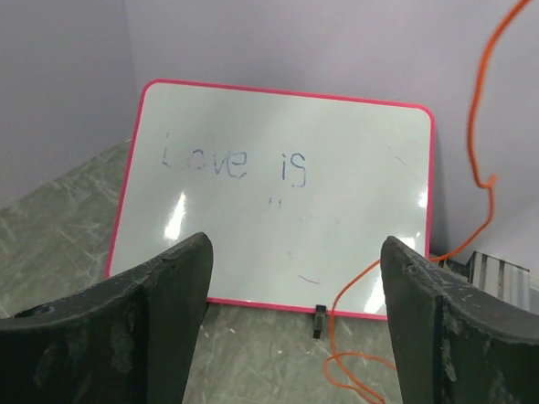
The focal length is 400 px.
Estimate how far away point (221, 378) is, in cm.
45.3
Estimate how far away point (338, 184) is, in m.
0.536
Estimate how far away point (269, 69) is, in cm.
65.1
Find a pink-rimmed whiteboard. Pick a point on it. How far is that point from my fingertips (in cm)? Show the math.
Where the fingertips would meet: at (295, 243), depth ≈ 14.9 cm
Pink-rimmed whiteboard: at (284, 171), depth ≈ 53.9 cm
Forward = object depth - fingertip depth = 53.9 - 14.9 = 39.0 cm
Right of the fingertips ≈ -3.1 cm
Down from the fingertips ≈ -5.3 cm
Total distance = sqrt(forward^2 + right^2 + down^2) = sqrt(39.0^2 + (-3.1)^2 + (-5.3)^2) = 39.5 cm
